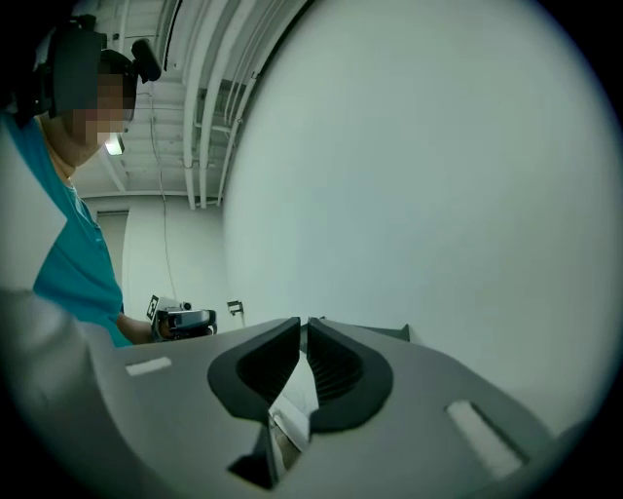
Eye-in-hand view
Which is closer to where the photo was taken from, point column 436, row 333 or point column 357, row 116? Looks like point column 436, row 333.
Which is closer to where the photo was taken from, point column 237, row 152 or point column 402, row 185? Looks like point column 402, row 185.
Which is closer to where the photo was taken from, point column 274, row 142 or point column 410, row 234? Looks like point column 410, row 234.
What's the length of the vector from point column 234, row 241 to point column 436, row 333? Looks like 131.2 centimeters.
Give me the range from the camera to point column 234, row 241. Around 116.0 centimeters.
